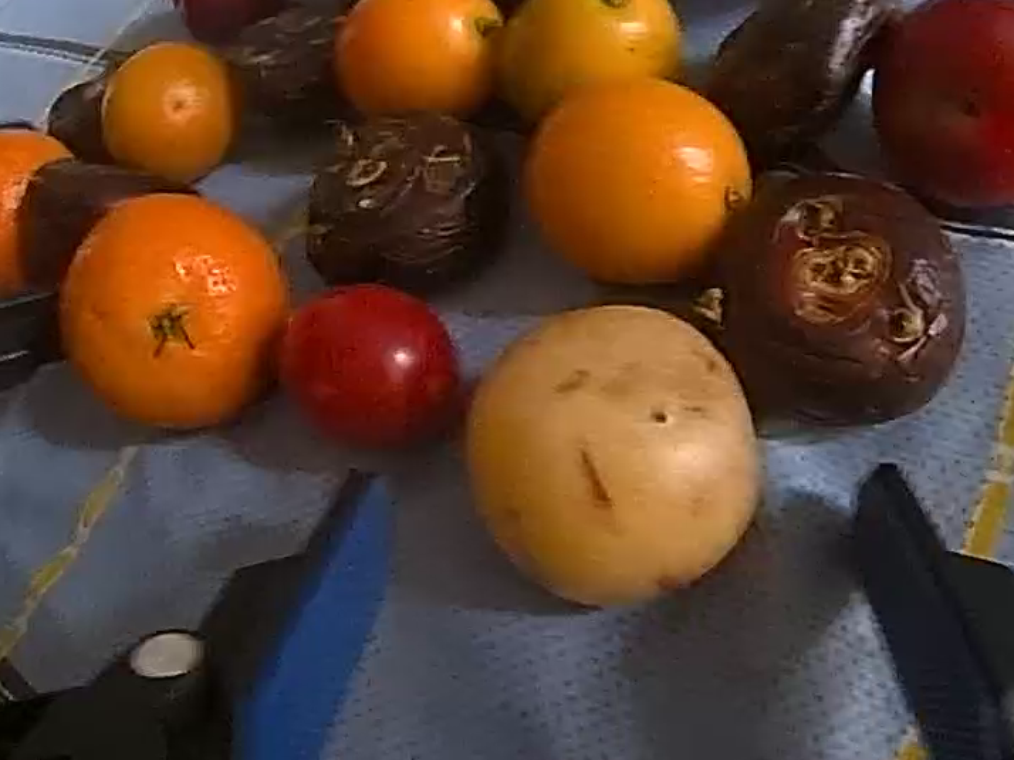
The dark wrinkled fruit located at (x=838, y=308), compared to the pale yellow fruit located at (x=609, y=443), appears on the right side in the image.
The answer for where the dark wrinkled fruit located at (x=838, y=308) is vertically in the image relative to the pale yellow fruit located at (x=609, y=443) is up.
